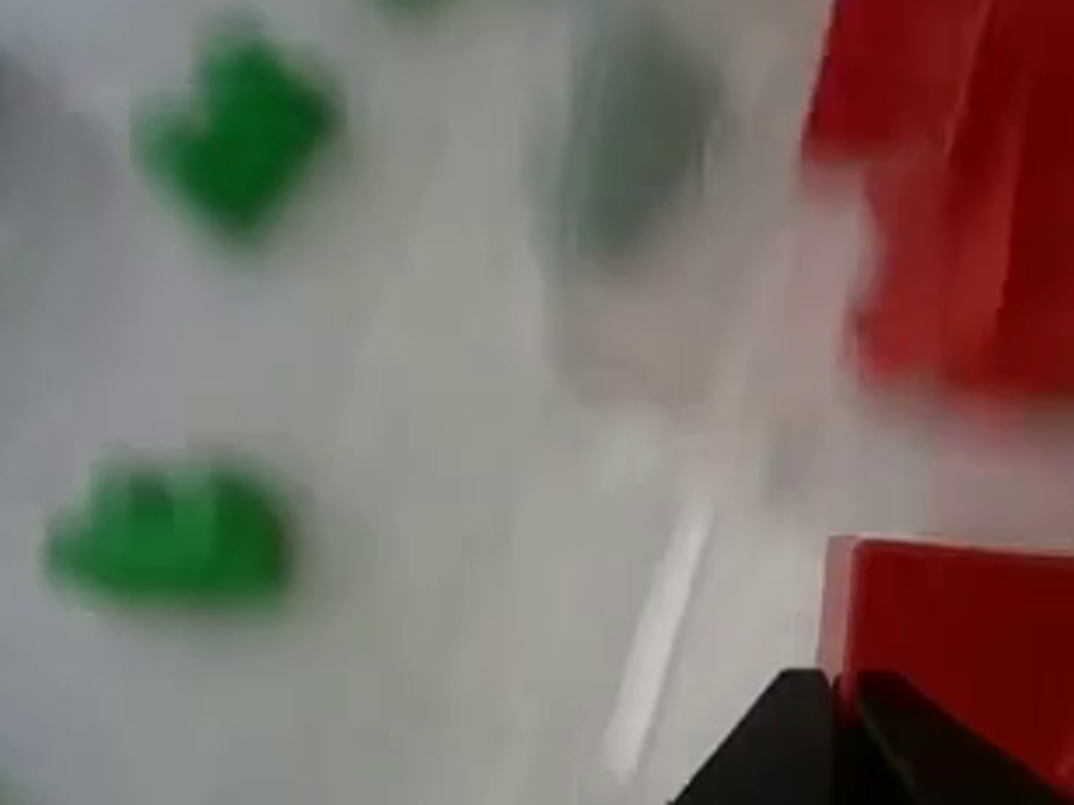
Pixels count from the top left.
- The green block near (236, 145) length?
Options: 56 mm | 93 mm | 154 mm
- 56 mm
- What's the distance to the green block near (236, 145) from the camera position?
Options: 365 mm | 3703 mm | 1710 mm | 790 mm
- 365 mm
